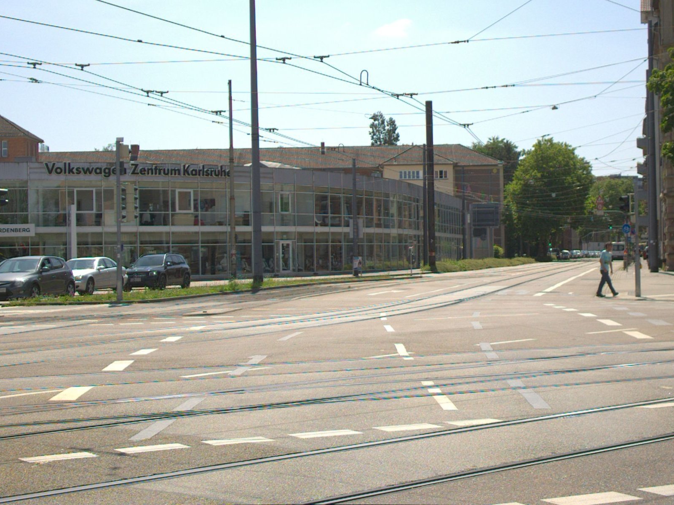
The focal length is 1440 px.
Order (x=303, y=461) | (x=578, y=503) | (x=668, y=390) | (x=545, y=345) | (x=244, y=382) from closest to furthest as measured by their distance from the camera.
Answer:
(x=578, y=503)
(x=303, y=461)
(x=668, y=390)
(x=244, y=382)
(x=545, y=345)

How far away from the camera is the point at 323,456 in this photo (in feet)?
32.9

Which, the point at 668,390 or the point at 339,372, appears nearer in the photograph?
the point at 668,390

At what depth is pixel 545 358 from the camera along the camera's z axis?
18.6 metres

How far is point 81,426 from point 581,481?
15.5 ft

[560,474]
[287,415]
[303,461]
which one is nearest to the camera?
[560,474]

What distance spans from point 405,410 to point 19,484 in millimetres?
4576

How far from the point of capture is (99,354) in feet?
68.0

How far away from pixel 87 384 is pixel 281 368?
287 centimetres

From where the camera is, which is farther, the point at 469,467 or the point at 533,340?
the point at 533,340

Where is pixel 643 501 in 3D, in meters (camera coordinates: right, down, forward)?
(1.74, 1.41, 8.23)

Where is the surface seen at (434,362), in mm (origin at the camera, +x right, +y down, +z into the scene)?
(1223, 1377, 18160)

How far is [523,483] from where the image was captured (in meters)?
8.77

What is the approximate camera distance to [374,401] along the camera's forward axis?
13.6 m

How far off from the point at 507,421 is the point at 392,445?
167 centimetres

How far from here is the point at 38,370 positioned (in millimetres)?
17696

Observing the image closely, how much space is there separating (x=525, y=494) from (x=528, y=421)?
3431mm

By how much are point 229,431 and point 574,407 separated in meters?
3.25

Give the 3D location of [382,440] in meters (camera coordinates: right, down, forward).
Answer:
(0.33, 1.38, 10.68)

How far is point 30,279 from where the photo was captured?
143ft

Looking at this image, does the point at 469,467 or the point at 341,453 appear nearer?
the point at 469,467

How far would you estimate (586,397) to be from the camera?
13.5 meters

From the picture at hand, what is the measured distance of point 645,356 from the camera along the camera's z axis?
18.9 metres
